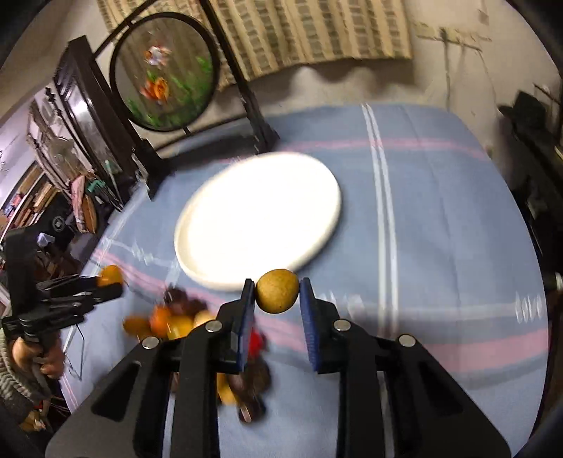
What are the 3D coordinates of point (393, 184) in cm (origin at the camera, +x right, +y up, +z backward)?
(16.2, 6.5, -27.0)

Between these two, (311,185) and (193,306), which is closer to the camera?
(193,306)

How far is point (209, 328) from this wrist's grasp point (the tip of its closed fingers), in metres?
0.065

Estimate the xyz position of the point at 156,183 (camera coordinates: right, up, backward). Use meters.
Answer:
(-0.343, 0.130, -0.527)

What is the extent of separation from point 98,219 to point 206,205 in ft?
6.174

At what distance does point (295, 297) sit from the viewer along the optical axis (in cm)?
11.6

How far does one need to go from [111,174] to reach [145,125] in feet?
4.652

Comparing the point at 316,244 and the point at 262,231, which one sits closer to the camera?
the point at 316,244

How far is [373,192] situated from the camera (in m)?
0.275

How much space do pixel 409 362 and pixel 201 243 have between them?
0.317 metres

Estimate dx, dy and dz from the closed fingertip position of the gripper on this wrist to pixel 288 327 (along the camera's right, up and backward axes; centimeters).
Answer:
(0.9, -6.5, -8.1)

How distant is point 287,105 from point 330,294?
1010 mm

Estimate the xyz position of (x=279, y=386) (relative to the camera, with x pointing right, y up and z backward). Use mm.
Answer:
(1, -153, -172)

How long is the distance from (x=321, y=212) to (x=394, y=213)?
3.88 inches

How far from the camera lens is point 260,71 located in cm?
72.2

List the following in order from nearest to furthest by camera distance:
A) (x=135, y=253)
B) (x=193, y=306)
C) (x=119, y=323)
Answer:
1. (x=193, y=306)
2. (x=119, y=323)
3. (x=135, y=253)

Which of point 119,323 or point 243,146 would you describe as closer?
point 119,323

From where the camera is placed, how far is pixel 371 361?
5.1 cm

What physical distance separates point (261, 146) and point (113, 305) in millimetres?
432

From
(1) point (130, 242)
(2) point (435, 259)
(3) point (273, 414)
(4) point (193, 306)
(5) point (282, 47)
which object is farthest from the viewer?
(5) point (282, 47)

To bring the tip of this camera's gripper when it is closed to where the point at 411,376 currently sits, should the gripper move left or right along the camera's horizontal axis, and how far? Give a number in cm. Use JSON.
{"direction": "right", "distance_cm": 3.7}

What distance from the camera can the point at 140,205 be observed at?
51.0 cm

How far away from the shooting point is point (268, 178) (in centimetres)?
37.2

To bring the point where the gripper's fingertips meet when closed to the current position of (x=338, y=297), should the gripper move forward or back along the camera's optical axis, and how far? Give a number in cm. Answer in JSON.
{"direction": "forward", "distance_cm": 8.2}

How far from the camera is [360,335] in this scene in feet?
0.212

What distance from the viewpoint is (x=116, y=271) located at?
0.201 meters

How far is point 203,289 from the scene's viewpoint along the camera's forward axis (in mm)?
278
